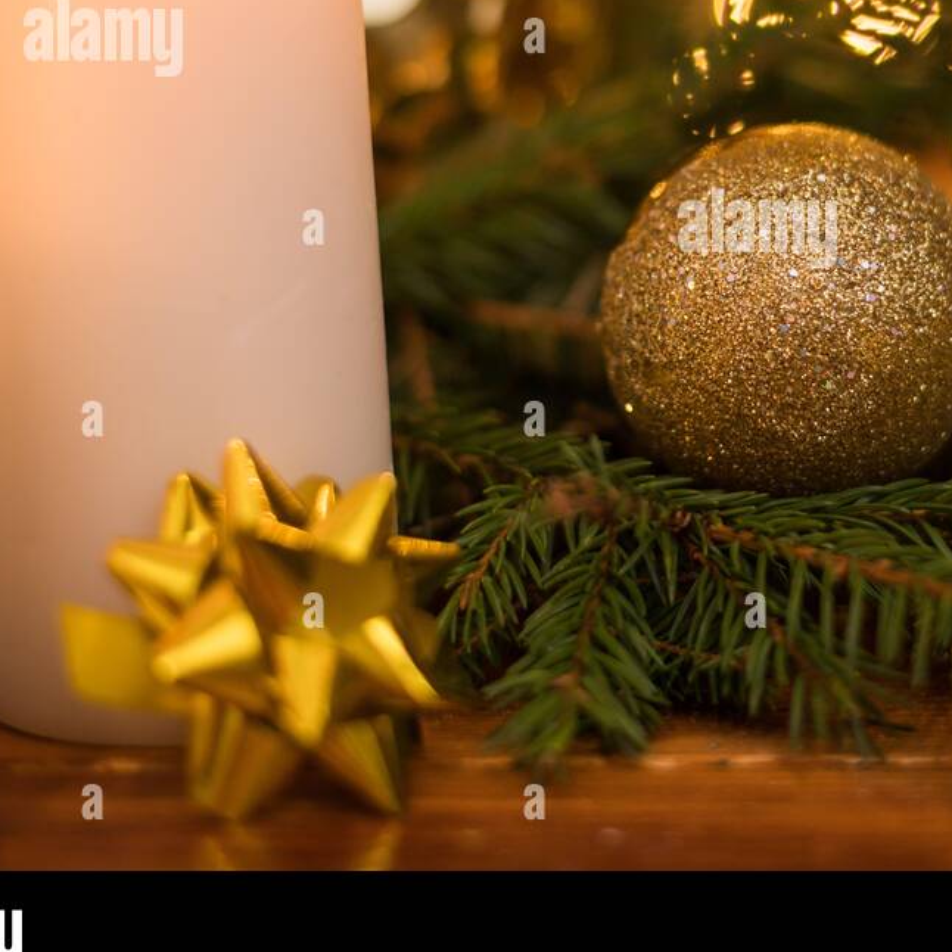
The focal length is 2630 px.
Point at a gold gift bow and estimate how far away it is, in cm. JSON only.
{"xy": [270, 631], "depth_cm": 37.5}
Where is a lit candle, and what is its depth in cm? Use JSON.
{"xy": [155, 184], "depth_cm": 38.8}
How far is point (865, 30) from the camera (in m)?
0.519
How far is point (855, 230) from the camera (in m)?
0.445
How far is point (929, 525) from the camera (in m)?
0.429
